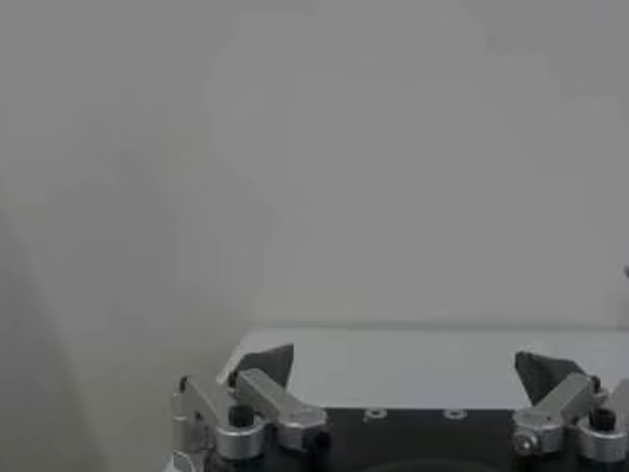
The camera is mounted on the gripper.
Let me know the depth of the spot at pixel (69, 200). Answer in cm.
~57.9 cm
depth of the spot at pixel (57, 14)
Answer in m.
~0.520 m
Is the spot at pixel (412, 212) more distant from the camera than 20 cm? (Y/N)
Y
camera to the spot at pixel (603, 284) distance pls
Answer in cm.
~52.3 cm
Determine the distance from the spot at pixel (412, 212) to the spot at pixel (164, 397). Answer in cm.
~34.5 cm
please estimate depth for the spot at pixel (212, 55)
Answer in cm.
~50.9 cm
